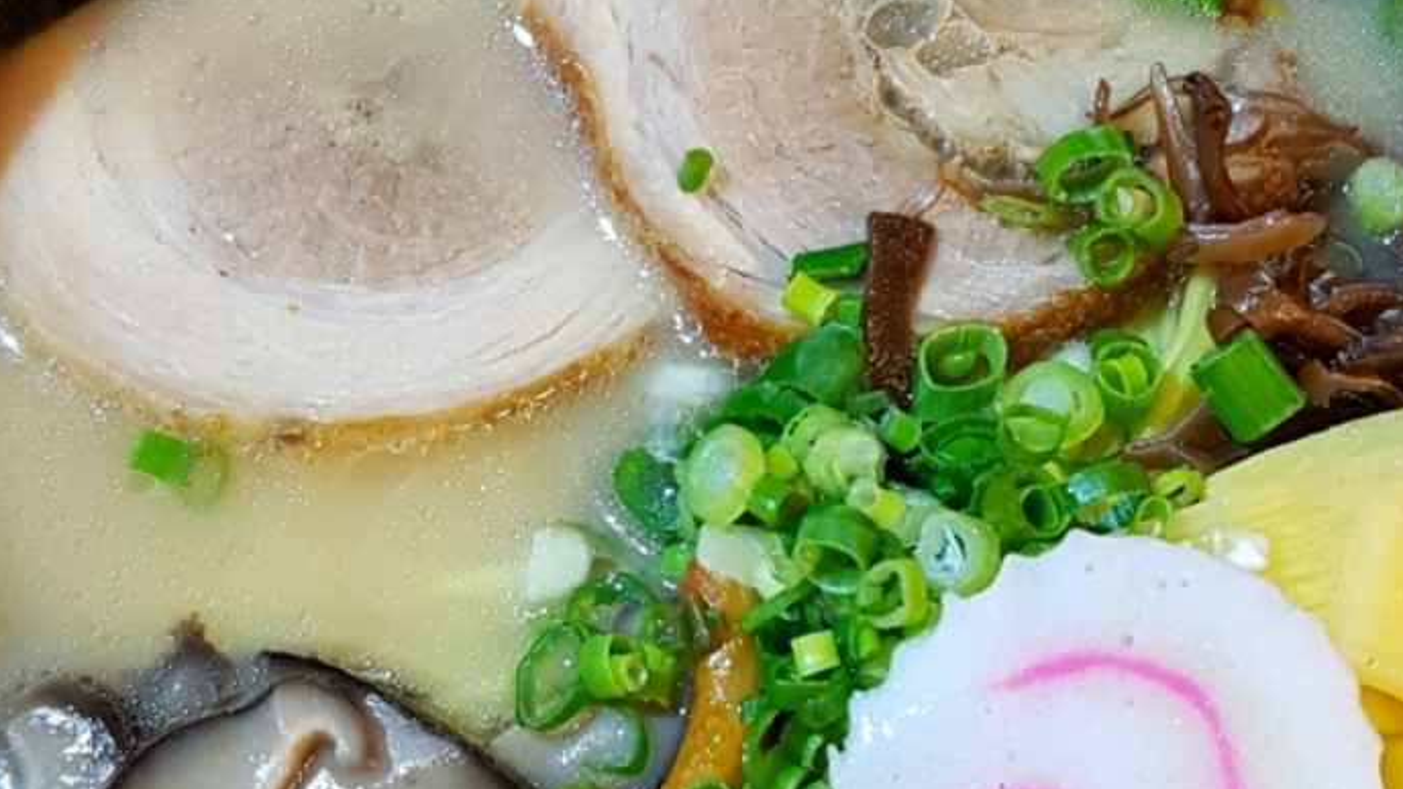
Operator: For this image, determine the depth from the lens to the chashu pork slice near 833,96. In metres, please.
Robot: 0.266 m
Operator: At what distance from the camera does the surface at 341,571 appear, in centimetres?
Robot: 25.6 cm
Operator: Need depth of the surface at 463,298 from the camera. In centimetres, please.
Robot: 26.1 cm
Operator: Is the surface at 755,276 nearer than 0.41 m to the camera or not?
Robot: yes
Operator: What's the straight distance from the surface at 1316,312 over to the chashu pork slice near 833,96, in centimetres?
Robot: 3.9 cm
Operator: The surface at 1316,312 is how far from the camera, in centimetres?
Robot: 25.5 cm
